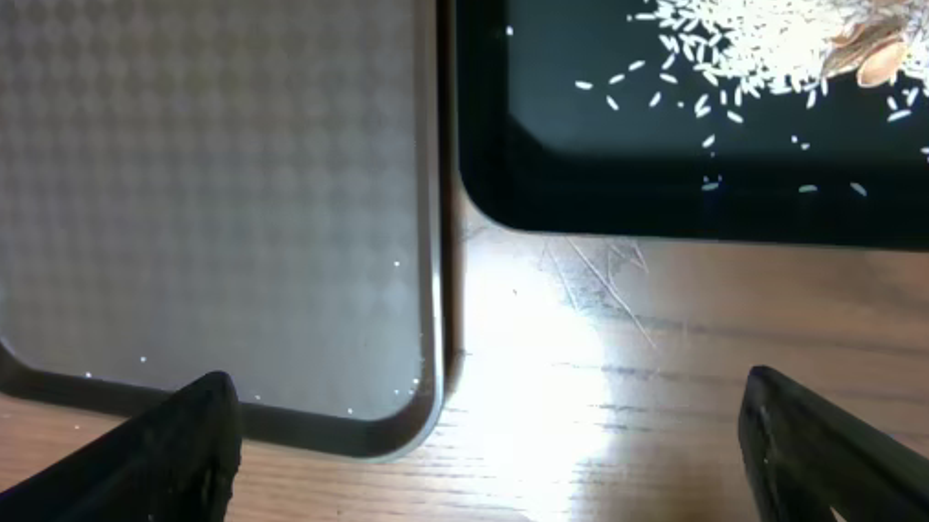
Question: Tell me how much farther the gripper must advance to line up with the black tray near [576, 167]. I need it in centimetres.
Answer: 15.3 centimetres

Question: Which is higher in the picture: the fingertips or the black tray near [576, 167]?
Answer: the black tray near [576, 167]

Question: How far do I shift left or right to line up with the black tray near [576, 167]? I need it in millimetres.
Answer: right: 38 millimetres

